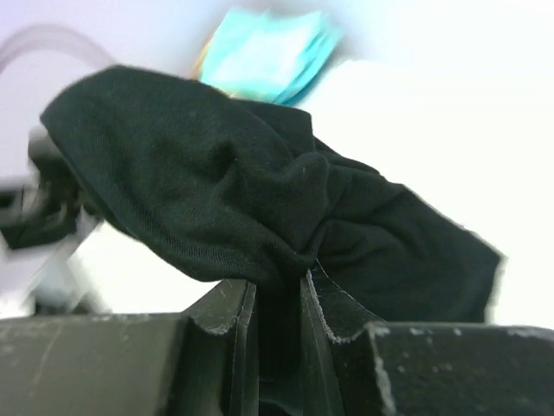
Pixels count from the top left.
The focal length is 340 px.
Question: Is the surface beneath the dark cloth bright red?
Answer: No, the surface is white.

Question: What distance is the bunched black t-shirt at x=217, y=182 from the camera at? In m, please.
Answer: roughly 0.122 metres

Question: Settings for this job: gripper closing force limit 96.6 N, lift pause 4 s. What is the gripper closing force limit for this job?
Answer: The gripper closing force limit is 96.6 N.

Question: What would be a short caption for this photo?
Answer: Gripper holding bunched dark cloth

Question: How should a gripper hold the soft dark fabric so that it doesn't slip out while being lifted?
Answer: Pinch a thick fold firmly

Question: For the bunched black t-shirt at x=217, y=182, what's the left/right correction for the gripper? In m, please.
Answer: 0.022 metres to the left

